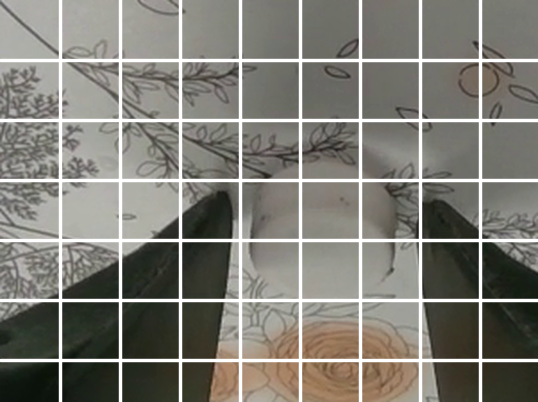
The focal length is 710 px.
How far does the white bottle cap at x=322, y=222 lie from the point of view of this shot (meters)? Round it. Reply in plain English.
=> About 0.14 m.
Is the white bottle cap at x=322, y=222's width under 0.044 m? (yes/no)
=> yes
